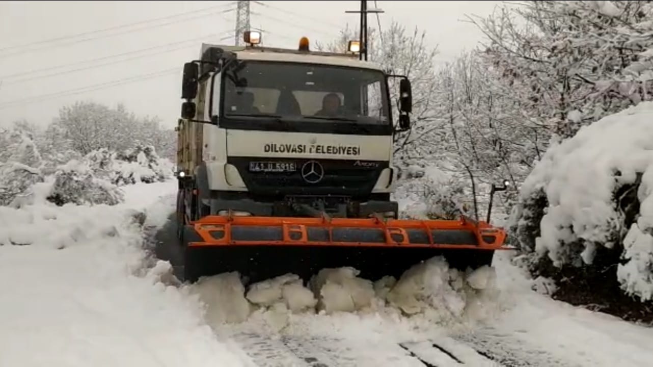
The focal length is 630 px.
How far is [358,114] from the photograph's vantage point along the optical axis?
6848 mm

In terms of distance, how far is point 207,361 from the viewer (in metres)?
4.41

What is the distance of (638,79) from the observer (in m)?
7.01

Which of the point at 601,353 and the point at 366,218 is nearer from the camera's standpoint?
the point at 601,353

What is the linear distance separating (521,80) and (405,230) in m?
5.64

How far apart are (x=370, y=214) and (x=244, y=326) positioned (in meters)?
1.95

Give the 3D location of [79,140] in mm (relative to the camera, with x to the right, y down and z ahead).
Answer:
(-15144, -2605, 38812)

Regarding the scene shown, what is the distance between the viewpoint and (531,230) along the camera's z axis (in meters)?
7.05

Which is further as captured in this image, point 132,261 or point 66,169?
point 66,169

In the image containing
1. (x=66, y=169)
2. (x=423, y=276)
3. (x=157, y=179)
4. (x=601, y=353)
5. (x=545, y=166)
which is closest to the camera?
(x=601, y=353)

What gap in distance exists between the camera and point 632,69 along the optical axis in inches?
284

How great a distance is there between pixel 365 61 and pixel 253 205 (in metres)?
2.25

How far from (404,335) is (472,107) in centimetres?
945

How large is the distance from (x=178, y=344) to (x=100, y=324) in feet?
2.24

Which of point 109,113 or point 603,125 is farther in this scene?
point 109,113

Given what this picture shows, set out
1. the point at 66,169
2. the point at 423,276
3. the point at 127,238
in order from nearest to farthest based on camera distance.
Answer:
1. the point at 423,276
2. the point at 127,238
3. the point at 66,169

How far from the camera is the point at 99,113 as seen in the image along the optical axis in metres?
45.7

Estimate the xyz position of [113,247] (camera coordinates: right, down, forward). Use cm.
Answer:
(-288, 87, 859)

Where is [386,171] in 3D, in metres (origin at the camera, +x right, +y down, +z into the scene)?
(0.65, -0.13, 6.91)

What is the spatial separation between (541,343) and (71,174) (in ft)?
40.6

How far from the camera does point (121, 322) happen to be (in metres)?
5.10

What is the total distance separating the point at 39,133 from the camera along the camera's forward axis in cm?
1502

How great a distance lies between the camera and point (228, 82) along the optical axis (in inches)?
256
